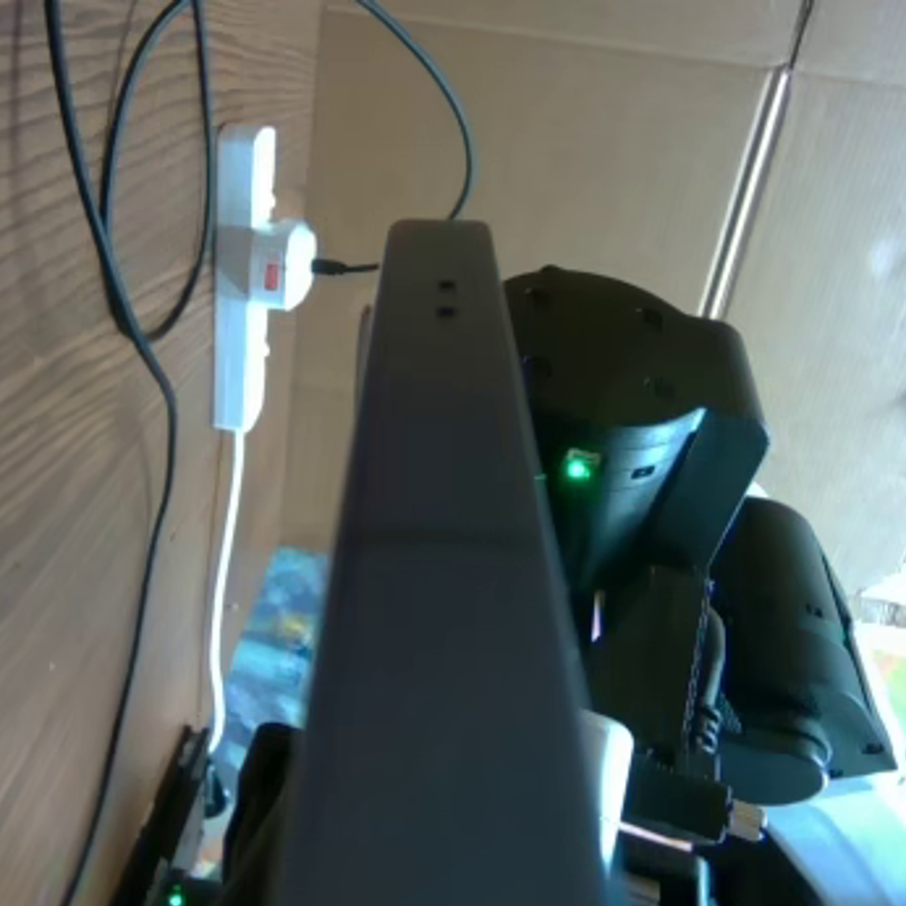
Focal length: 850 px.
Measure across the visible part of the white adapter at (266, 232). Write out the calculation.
Actual size ≈ 19.6 cm
Edges: (263, 402), (268, 127)
Apparent size = √((268 − 263)² + (402 − 127)²) = 275 px
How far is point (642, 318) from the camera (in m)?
0.20
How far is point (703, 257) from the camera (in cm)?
87.3
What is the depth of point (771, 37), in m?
0.79
